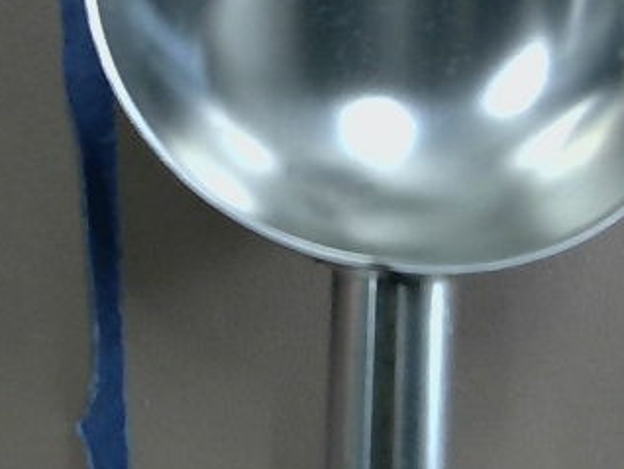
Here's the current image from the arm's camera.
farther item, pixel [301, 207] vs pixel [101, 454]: pixel [101, 454]
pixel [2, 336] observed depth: 18 centimeters
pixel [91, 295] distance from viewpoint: 18 centimeters
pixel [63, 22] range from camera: 17 centimeters
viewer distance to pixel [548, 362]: 19 centimeters
